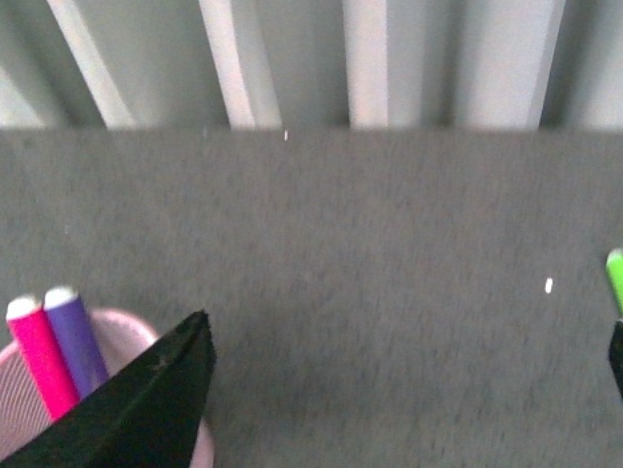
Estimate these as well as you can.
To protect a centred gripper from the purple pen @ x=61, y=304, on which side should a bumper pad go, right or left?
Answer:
Left
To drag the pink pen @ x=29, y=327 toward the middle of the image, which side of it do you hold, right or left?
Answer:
Right
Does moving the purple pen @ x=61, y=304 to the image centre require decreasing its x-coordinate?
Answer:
No
